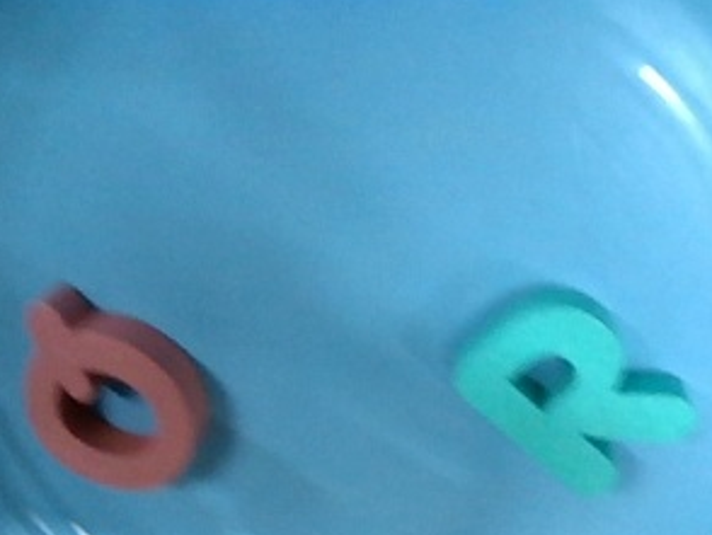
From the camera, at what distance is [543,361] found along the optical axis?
14.8cm

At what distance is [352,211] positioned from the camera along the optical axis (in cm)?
14.7

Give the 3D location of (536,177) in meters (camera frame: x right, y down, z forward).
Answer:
(0.027, -0.013, 0.140)

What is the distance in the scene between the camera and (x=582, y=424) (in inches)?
5.78

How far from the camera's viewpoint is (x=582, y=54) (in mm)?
132

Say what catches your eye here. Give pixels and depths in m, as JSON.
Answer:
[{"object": "blue plate", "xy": [434, 68], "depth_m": 0.136}]

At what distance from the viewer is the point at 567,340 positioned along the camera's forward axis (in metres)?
0.14

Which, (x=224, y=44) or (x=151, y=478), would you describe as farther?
(x=151, y=478)

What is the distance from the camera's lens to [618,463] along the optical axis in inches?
6.09

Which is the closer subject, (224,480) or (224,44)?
(224,44)

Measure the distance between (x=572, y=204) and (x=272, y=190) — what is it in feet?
0.15

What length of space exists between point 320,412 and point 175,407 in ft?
0.08

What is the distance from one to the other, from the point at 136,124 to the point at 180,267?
2.4 cm

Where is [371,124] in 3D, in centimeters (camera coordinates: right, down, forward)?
(0.3, -2.1, 14.1)

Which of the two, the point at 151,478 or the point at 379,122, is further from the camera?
the point at 151,478

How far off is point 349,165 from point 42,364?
6.3cm

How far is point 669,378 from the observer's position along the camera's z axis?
14.7cm

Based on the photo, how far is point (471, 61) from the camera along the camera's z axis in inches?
5.31
